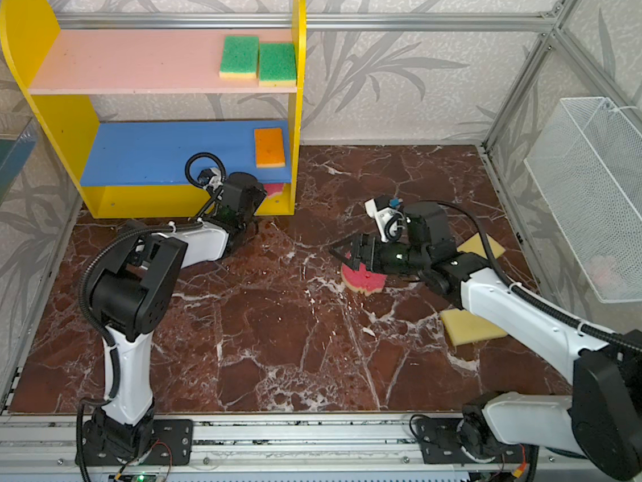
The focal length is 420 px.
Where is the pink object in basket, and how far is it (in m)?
(605, 275), 0.744 m
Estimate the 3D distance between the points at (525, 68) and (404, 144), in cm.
35.7
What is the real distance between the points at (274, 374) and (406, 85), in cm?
80.0
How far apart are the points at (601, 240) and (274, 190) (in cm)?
67.6
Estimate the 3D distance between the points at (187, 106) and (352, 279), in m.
0.65
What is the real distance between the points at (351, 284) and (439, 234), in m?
0.32
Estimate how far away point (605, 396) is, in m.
0.42
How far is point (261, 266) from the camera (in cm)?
98.3
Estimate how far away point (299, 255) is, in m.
1.00
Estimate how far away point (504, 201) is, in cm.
114.1
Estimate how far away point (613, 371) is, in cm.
42.3
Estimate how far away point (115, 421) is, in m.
0.64
